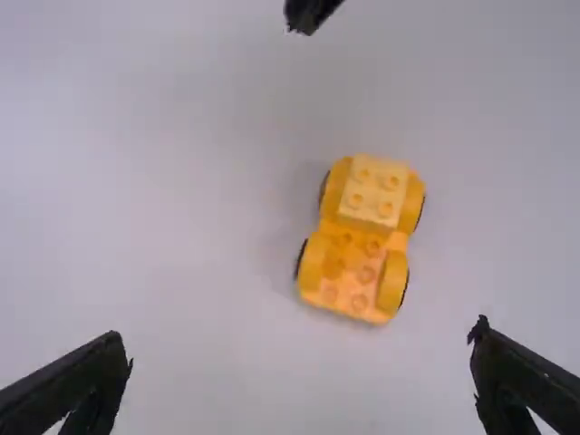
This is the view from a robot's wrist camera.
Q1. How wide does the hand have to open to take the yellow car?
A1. 5.1 cm

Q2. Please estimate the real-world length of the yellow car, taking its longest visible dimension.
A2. 8.8 cm

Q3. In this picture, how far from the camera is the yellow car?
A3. 19.6 cm

